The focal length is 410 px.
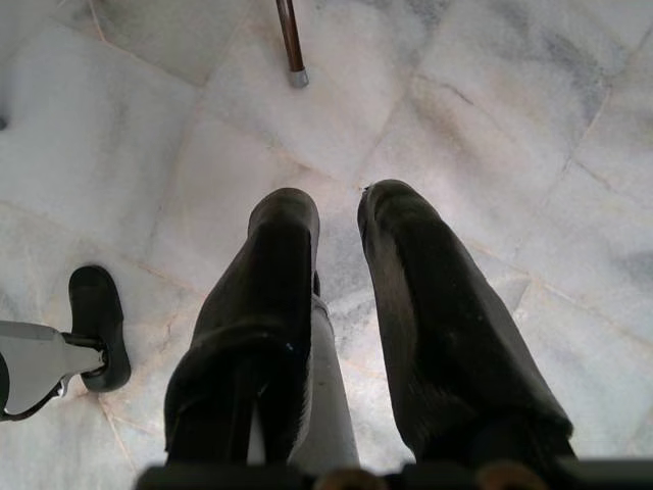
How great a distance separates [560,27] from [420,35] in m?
0.23

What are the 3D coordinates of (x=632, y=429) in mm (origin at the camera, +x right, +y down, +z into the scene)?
(517, 317, 692)

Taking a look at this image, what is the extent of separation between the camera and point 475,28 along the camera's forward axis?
0.65 metres

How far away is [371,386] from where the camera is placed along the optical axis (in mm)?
681

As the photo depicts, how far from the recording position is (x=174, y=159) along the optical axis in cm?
64.8

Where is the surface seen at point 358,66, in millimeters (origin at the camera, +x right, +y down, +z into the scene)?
(51, -276, 646)

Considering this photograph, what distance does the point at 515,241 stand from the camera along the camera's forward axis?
66.9cm

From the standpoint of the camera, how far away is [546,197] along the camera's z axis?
2.180ft

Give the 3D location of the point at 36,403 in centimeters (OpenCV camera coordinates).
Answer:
(-32.3, 18.0, 45.4)

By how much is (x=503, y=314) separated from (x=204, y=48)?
0.67 m

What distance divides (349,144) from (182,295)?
361mm

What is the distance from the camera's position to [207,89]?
0.64m

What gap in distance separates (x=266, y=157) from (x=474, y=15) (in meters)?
0.40

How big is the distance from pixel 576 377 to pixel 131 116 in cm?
84.5

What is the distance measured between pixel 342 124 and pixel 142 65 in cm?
32.7

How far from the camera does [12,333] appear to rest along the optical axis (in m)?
0.44

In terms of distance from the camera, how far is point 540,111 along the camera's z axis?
0.66m

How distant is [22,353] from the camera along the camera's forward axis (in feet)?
1.43
